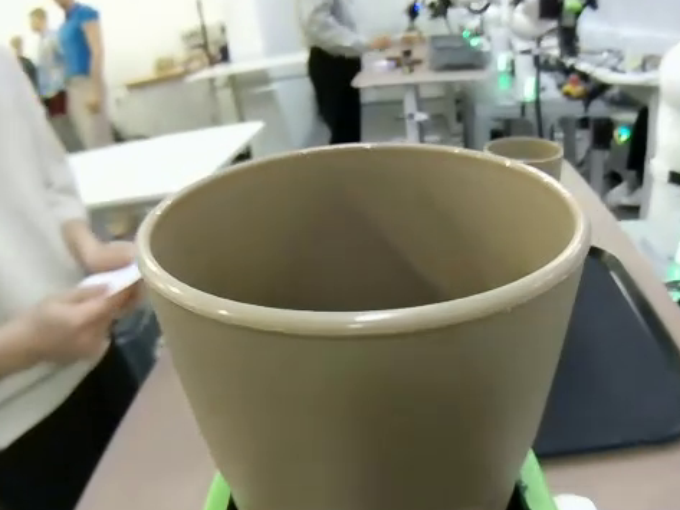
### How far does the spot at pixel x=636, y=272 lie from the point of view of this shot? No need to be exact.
around 58 centimeters

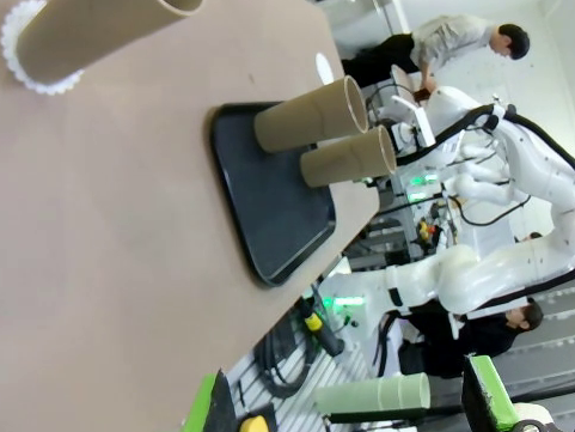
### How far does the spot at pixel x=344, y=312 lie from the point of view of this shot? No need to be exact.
around 110 centimeters

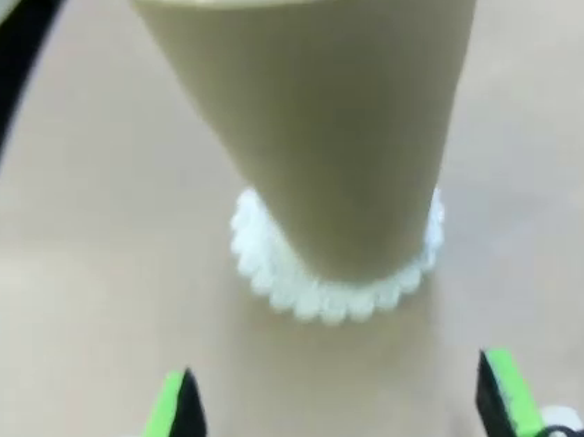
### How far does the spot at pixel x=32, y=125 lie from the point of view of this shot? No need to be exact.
around 31 centimeters

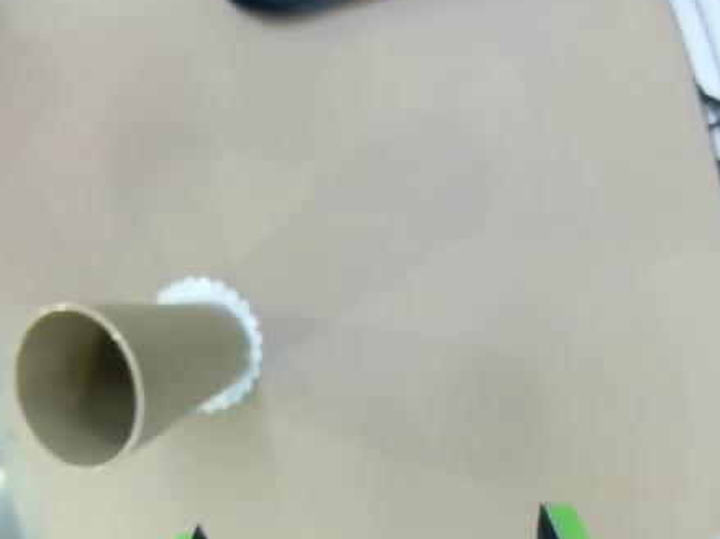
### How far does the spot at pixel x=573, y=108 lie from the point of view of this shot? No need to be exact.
around 37 centimeters

